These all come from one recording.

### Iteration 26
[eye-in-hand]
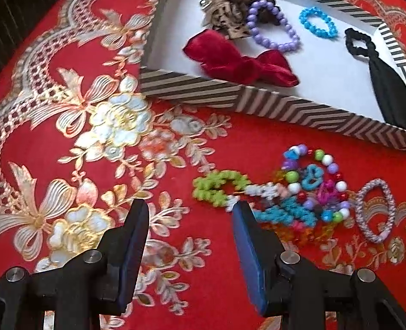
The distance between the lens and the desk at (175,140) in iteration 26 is 21 centimetres.

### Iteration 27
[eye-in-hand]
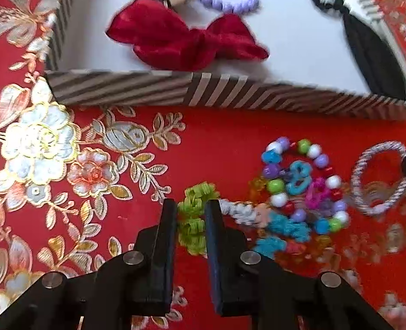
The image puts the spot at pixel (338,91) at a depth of 15 centimetres.
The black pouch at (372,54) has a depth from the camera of 20 centimetres.
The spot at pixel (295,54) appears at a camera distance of 20 centimetres.
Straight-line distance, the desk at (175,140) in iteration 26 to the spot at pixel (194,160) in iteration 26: 2 centimetres.
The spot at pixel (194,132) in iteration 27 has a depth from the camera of 16 centimetres.
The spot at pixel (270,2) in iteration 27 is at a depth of 22 centimetres.
